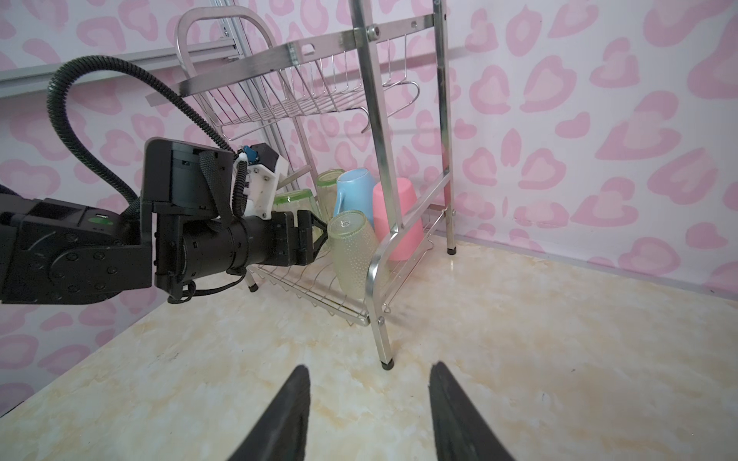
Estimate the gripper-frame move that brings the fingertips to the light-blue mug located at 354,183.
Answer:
Left 1.5 cm / down 3.6 cm / forward 34.8 cm.
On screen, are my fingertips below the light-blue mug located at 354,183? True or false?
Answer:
True.
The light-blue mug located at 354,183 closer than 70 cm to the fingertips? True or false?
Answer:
True.
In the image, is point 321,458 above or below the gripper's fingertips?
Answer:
Below.
